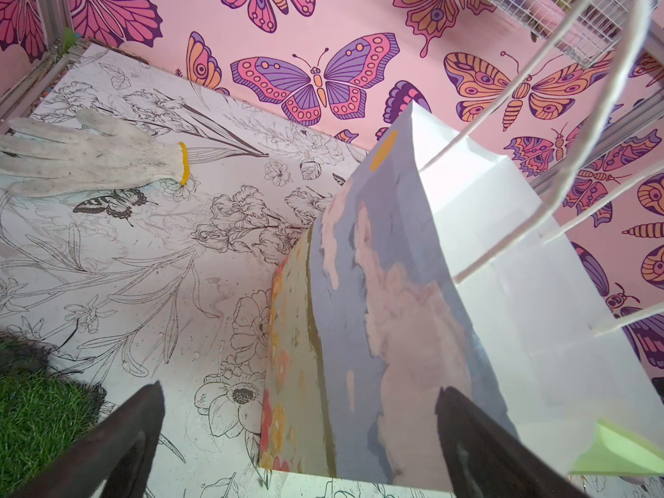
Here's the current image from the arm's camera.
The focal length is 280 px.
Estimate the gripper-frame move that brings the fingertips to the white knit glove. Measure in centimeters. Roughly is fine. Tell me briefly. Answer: Approximately 28 centimeters left, 1 centimeter up and 32 centimeters forward.
